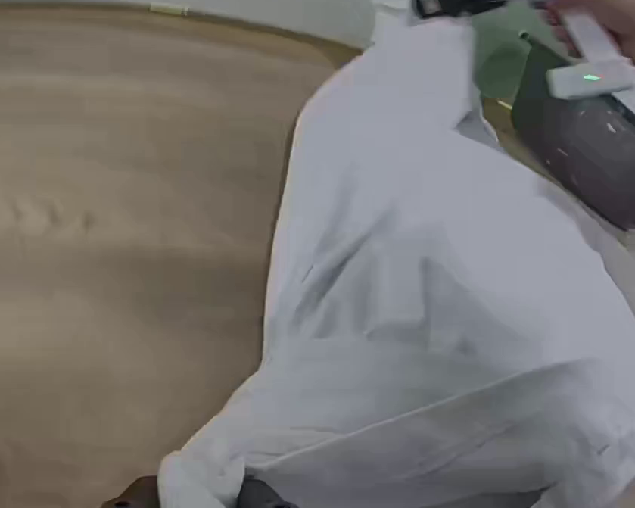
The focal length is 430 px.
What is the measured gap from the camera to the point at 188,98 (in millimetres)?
329

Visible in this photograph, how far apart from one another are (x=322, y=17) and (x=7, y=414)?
645 millimetres

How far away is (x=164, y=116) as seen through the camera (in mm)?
295

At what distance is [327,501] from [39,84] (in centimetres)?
34.3

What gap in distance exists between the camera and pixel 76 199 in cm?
20.3

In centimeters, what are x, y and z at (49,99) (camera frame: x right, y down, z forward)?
(-19.0, -12.1, 26.4)

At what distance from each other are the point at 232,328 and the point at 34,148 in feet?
0.559

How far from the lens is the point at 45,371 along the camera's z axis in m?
0.135

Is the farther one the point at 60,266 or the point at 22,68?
the point at 22,68

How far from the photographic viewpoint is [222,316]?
18.8cm

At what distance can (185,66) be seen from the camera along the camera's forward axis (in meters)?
0.380

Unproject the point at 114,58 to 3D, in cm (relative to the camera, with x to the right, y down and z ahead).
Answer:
(-17.8, -18.9, 34.6)

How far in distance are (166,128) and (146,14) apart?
1.048 ft

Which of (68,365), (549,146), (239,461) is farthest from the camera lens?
(549,146)

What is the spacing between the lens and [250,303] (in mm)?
201

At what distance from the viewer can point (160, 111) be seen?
0.299 metres

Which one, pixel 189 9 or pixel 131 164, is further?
pixel 189 9

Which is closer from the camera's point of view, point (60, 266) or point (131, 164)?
point (60, 266)

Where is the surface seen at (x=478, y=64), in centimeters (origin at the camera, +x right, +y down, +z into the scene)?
(31.2, -34.5, 73.3)

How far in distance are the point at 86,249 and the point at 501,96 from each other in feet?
2.761

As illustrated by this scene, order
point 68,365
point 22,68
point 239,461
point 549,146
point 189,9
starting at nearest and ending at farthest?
point 239,461, point 68,365, point 22,68, point 189,9, point 549,146

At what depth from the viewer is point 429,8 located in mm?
433

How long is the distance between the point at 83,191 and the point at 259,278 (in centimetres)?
10.8
